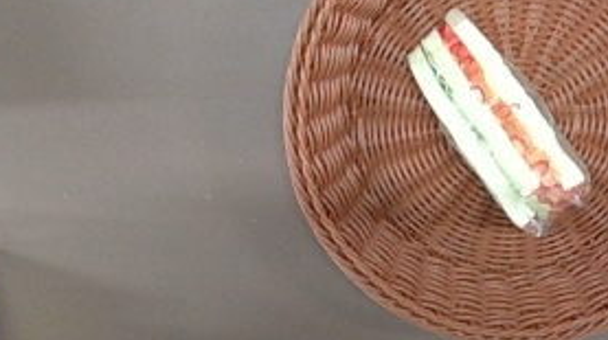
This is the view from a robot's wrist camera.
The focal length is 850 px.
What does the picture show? A wrapped sandwich with white bread and red and green filling lies in a round reddish-brown wicker basket on a plain grey surface.
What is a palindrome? A palindrome is a word or phrase that reads the same forwards and backwards.
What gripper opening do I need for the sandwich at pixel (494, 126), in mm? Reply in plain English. Approximately 51 mm.
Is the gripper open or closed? No gripper is visible.
